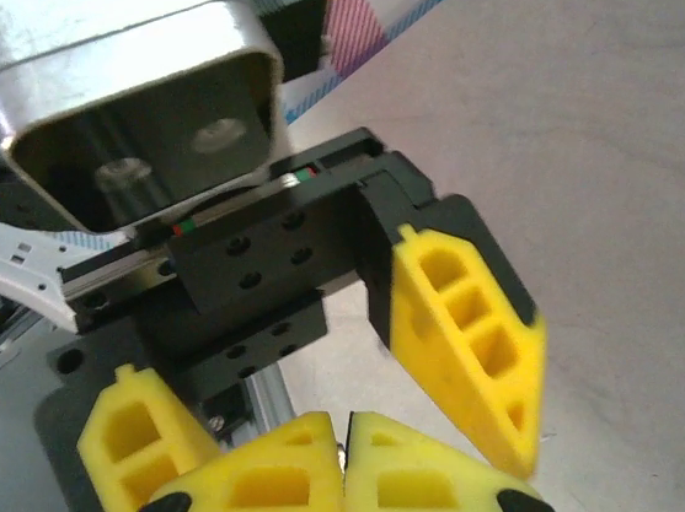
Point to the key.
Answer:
(342, 448)

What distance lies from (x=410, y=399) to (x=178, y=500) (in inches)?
13.12

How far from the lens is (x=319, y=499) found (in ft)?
0.203

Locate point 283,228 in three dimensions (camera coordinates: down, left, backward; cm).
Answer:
(-0.7, 1.5, -12.6)

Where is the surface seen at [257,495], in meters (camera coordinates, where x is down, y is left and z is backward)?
(0.036, 0.013, -0.071)

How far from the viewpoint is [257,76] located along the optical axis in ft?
0.253

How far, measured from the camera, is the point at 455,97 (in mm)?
529

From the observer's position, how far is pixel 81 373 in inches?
4.14

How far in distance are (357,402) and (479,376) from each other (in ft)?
0.990

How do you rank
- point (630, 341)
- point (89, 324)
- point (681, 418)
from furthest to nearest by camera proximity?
1. point (630, 341)
2. point (681, 418)
3. point (89, 324)

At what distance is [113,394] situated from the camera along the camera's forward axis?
101 millimetres

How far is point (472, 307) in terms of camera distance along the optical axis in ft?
0.399

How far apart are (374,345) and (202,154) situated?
34.6 cm

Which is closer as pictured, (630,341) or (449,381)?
(449,381)

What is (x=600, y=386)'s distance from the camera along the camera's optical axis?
0.314 metres

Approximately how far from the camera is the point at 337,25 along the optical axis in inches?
26.04

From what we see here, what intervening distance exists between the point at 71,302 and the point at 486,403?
0.103 meters

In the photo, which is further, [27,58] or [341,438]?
[341,438]
